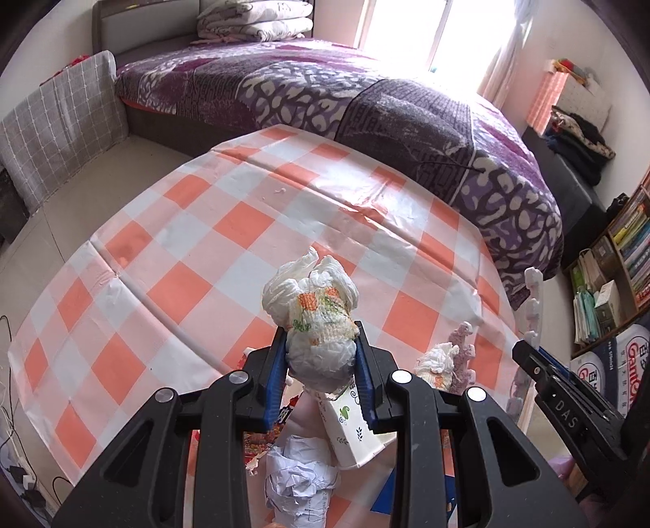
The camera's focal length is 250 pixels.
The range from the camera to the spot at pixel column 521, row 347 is 14 centimetres.
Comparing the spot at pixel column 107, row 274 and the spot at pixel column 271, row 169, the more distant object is the spot at pixel column 271, row 169.
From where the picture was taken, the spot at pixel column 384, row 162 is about 44 centimetres away.
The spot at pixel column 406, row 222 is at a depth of 33 centimetres.
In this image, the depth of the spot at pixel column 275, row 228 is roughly 29 centimetres.
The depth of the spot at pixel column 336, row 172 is 37 centimetres.
